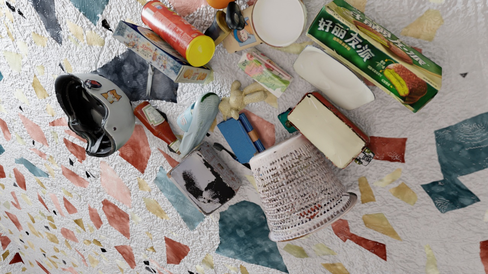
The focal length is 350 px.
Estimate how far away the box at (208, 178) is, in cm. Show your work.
Opposite edges: (185, 156), (226, 202)
Physical size ≈ 18.8 cm
Size in the image = √((226 - 185)² + (202 - 156)²) = 62 px
Depth = focal length · physical size / size in the image = 350 · 18.8 / 62 = 106.1 cm
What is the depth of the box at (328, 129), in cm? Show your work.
Opposite edges: (298, 102), (367, 164)
Physical size ≈ 19.8 cm
Size in the image = √((367 - 298)² + (164 - 102)²) = 93 px
Depth = focal length · physical size / size in the image = 350 · 19.8 / 93 = 74.5 cm
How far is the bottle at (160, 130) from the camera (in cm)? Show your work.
Opposite edges: (135, 108), (180, 153)
Physical size ≈ 19.4 cm
Size in the image = √((180 - 135)² + (153 - 108)²) = 64 px
Depth = focal length · physical size / size in the image = 350 · 19.4 / 64 = 106.1 cm
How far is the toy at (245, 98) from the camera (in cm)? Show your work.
Opposite edges: (223, 118), (266, 89)
Physical size ≈ 12.8 cm
Size in the image = √((266 - 223)² + (118 - 89)²) = 52 px
Depth = focal length · physical size / size in the image = 350 · 12.8 / 52 = 86.2 cm
